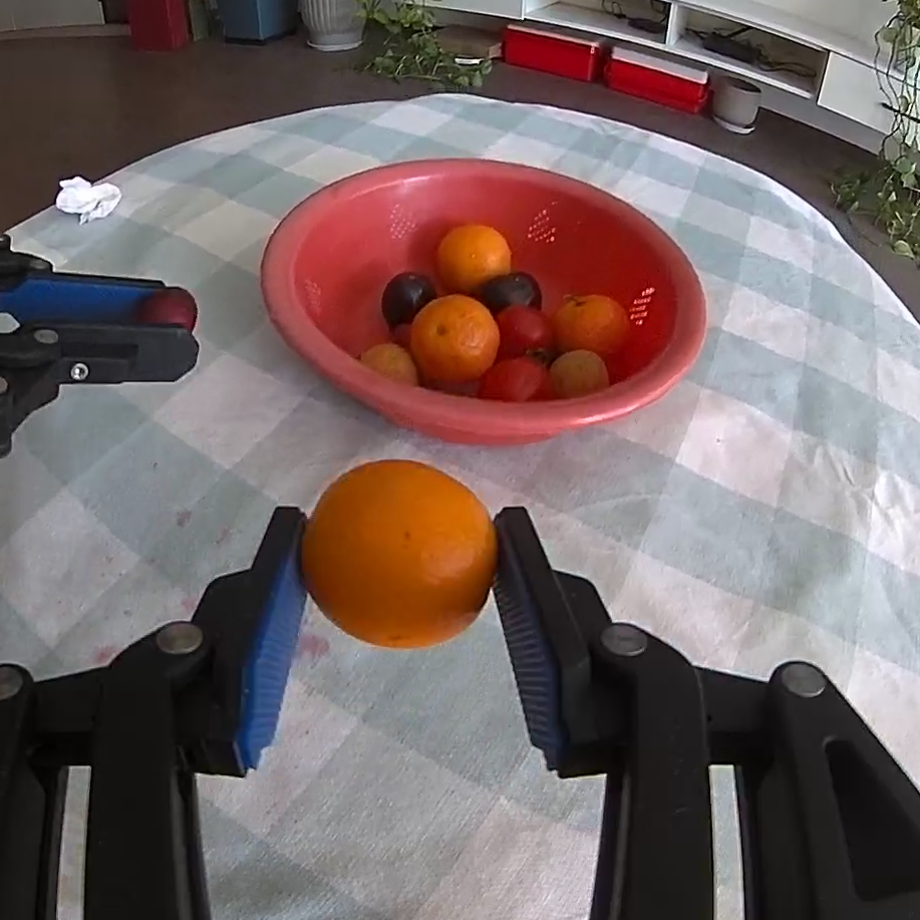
To crop away whatever lies beyond the orange at (x=397, y=552), on the side opposite the white tissue, which edge of the image would you trim, right or left?
Answer:
right
If only the right half of the picture were kept, would the white tissue be cropped out?
Answer:
yes
